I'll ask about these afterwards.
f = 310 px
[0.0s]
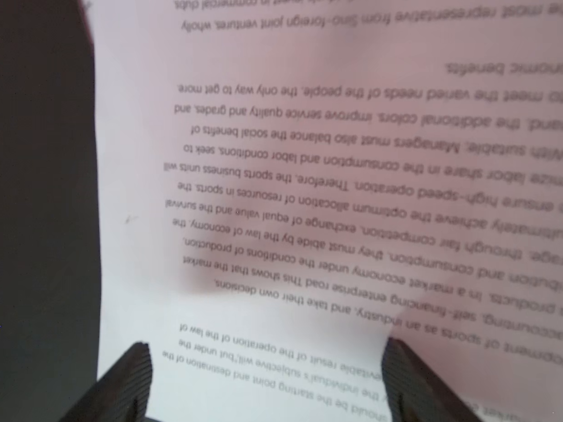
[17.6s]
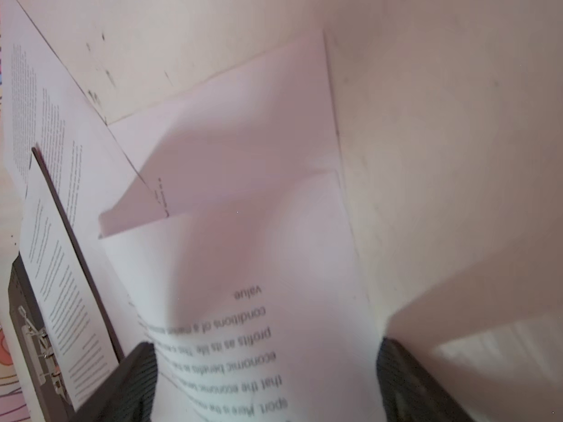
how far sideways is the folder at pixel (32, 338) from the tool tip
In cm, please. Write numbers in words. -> left by thirty centimetres
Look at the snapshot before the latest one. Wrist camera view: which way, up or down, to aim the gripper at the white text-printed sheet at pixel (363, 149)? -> up
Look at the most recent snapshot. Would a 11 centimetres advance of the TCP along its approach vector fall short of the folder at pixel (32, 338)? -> yep
